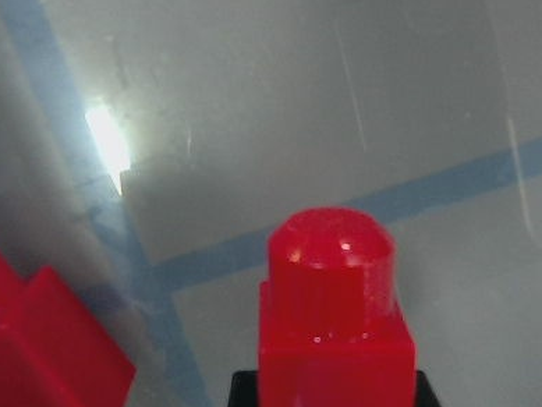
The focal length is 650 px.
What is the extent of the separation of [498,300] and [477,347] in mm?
16

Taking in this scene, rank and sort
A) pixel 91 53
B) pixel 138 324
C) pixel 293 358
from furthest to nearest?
pixel 138 324 > pixel 91 53 > pixel 293 358

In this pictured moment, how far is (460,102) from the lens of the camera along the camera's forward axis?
16.6 centimetres

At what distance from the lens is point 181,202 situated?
0.17 m

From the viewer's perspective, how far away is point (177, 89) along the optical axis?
16.0cm

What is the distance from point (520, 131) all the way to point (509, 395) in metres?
0.08

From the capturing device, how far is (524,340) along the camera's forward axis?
18.9 cm

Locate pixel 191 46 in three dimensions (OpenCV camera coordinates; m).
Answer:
(-0.019, -0.038, 0.157)

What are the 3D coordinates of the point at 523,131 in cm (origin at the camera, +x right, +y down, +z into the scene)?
(6.7, -1.9, 17.0)

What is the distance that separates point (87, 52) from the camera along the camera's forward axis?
0.16 meters

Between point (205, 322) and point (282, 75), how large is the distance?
0.232 feet

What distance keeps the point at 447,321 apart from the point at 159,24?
11.3 centimetres

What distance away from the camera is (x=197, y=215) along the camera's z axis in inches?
6.71

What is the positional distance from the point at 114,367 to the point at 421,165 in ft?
0.31

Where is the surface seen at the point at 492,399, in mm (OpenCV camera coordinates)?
(66, 58, 194)

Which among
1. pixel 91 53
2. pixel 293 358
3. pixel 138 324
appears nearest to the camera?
pixel 293 358

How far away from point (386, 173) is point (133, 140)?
66 millimetres

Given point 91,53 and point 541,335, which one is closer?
point 91,53

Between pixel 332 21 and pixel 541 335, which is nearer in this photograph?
pixel 332 21

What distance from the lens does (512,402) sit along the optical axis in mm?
194

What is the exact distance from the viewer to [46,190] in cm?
16.5

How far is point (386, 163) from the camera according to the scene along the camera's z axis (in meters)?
0.17
